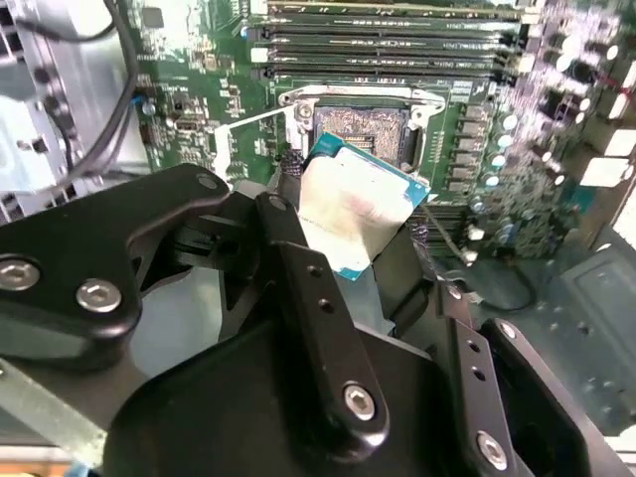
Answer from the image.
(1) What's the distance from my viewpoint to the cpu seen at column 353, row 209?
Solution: 146mm
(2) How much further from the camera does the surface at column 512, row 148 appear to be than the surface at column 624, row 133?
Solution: 35mm
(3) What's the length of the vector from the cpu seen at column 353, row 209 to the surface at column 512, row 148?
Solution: 170mm
